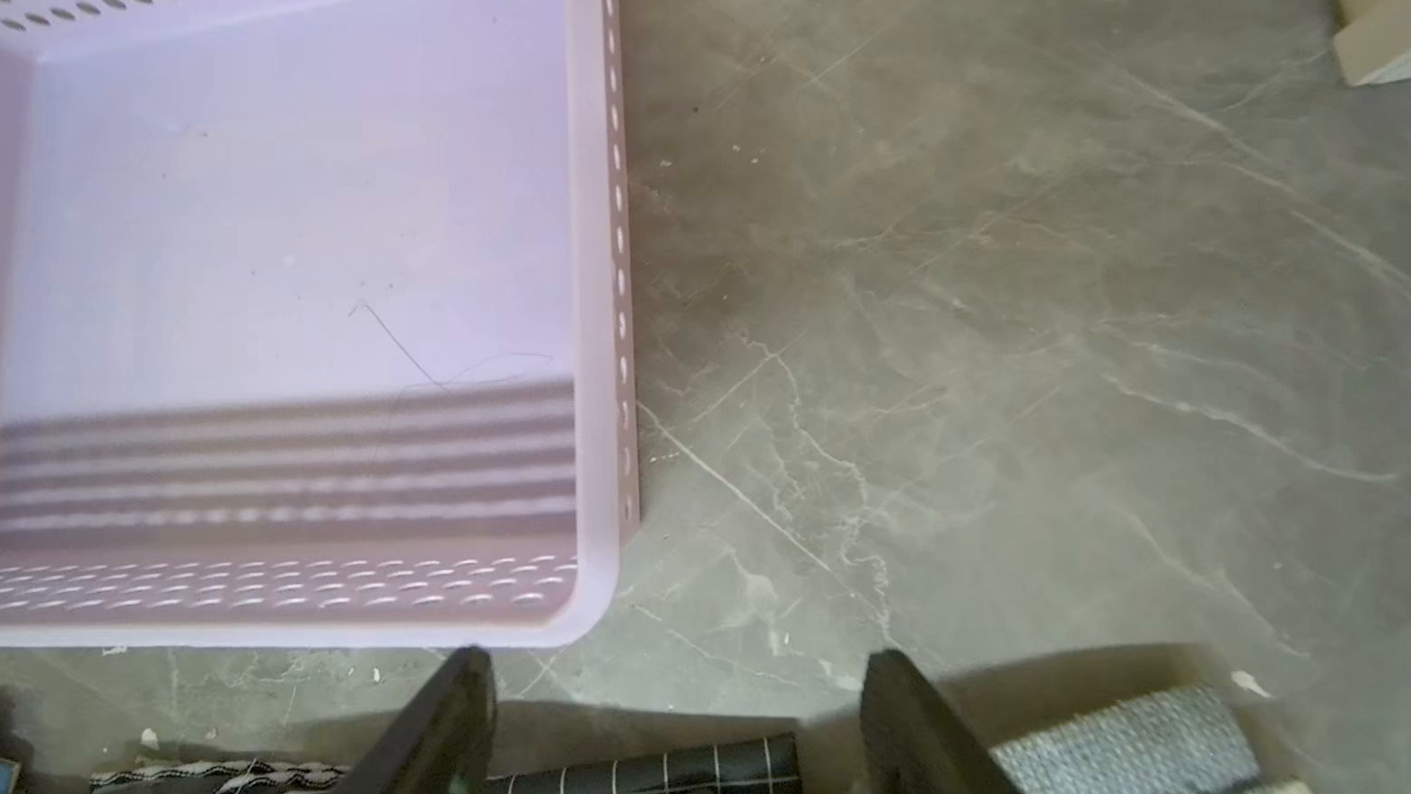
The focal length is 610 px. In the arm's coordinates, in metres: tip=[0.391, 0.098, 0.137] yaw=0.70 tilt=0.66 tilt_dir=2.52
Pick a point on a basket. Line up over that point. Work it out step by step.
Basket: at (209, 260)
Going straight down, the gripper lands at: (733, 547)
Error right in the image: about -0.239 m
Error up in the image: about 0.112 m
Image right, in the arm's axes = (cos(yaw), sin(yaw)) = (cos(0.70), sin(0.70)) = (0.765, 0.644)
Image up, in the arm's axes = (-sin(yaw), cos(yaw)) = (-0.644, 0.765)
Move = error right * image right + error up * image up = -0.239 * (0.765, 0.644) + 0.112 * (-0.644, 0.765) = (-0.255, -0.068) m
Target = tip + move = (0.391, 0.098) + (-0.255, -0.068) = (0.136, 0.030) m
Length of the move = sqrt((-0.255)^2 + (-0.068)^2) = 0.264 m
Lined up before moving (within 0.02 m)? 0.264 >= 0.02, so no
